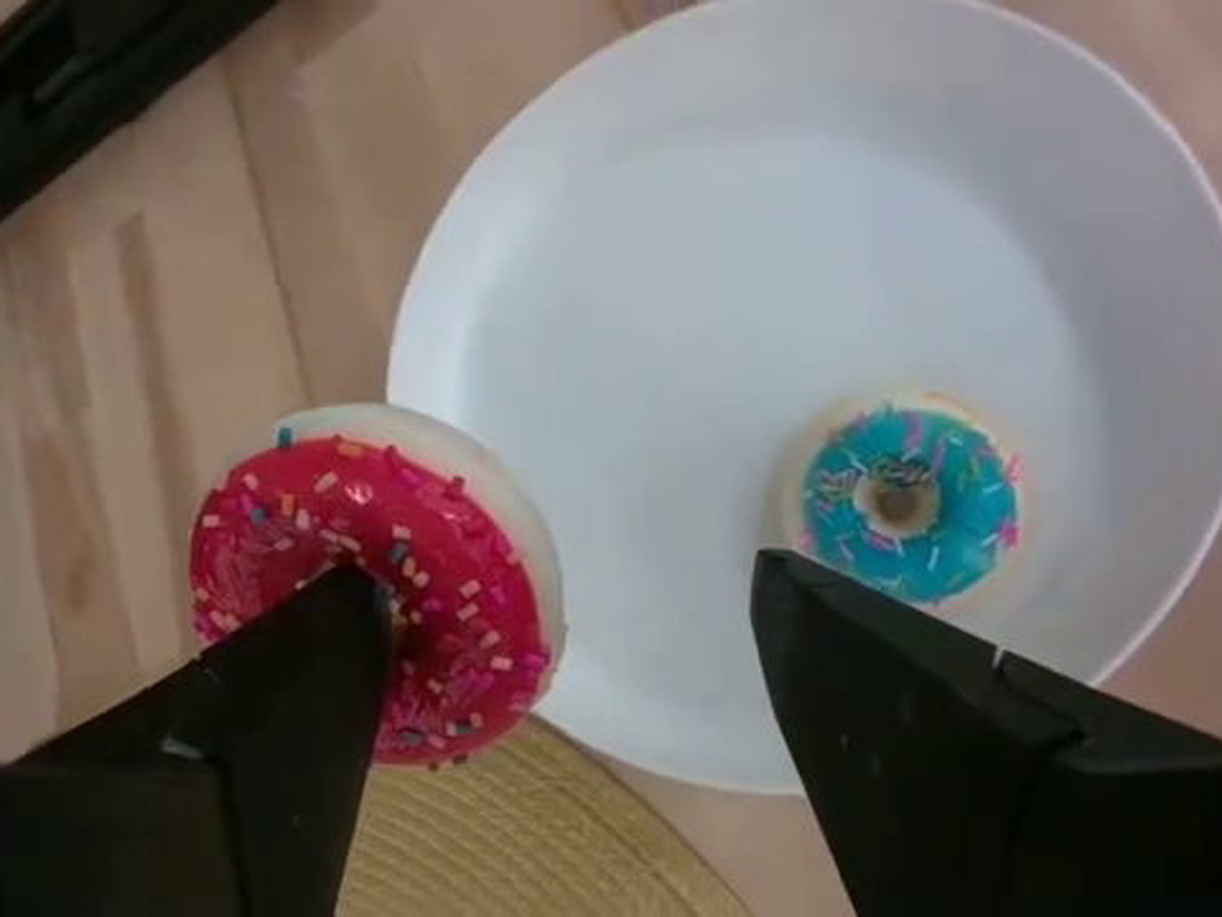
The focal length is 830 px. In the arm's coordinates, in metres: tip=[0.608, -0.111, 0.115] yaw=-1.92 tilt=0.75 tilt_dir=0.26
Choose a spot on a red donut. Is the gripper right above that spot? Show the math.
Red donut: pixel (462, 592)
Spot straight below the gripper: (589, 595)
Offset right in the picture ~ -0.007 m
Offset up in the picture ~ -0.001 m
Picture right, in the arm's axes = (cos(yaw), sin(yaw)) = (cos(-1.92), sin(-1.92)) = (-0.342, -0.940)
Picture up, in the arm's axes = (-sin(yaw), cos(yaw)) = (0.940, -0.342)
Move = offset right * picture right + offset up * picture up = -0.007 * (-0.342, -0.940) + (-0.001) * (0.940, -0.342) = (0.001, 0.007) m
Target = tip + move = (0.608, -0.111) + (0.001, 0.007) = (0.609, -0.104) m
Length of the move = sqrt(0.001**2 + 0.007**2) = 0.007 m
Lined up (within 0.02 m)? 0.007 < 0.02, so yes
